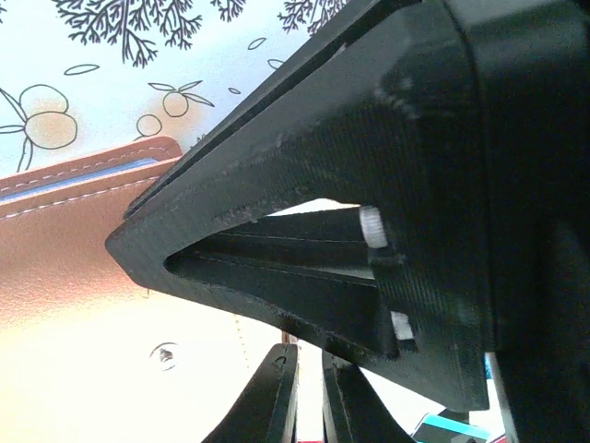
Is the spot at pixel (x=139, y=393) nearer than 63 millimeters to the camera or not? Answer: No
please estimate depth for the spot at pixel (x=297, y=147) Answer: It's roughly 46 millimeters from the lens.
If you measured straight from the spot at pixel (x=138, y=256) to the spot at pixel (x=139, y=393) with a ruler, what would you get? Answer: It's about 52 millimeters.
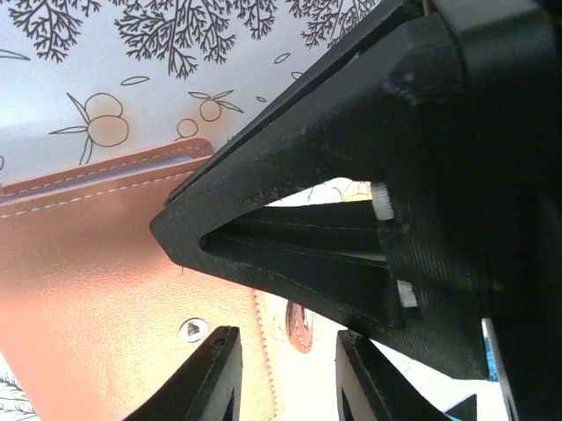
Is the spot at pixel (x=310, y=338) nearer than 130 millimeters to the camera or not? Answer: No
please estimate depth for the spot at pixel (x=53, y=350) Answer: It's roughly 106 millimeters from the lens.
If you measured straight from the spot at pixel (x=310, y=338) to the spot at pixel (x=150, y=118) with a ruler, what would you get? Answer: It's about 111 millimeters.
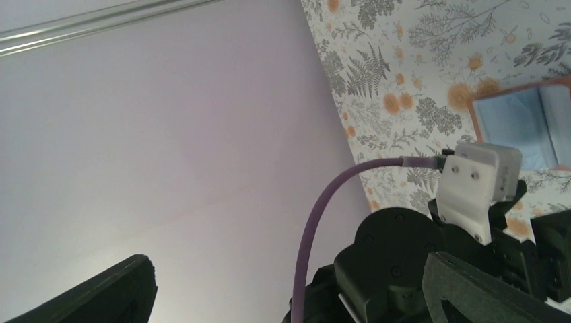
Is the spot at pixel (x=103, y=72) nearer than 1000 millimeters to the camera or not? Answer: Yes
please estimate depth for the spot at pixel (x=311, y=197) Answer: It's roughly 763 millimeters from the lens.
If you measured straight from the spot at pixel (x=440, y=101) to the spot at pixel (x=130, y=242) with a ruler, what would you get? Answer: It's about 668 millimeters.
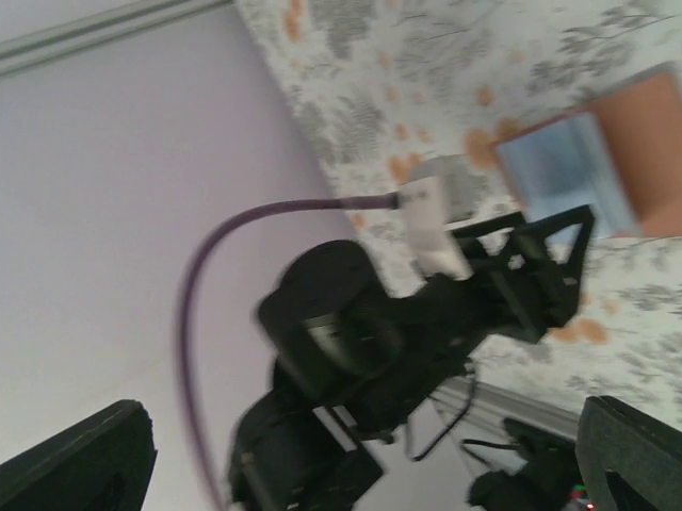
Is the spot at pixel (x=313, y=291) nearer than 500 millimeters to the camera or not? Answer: Yes
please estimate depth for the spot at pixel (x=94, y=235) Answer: It's roughly 648 millimeters from the lens.
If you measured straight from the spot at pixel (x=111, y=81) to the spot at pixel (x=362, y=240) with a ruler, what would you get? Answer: It's about 434 millimeters.
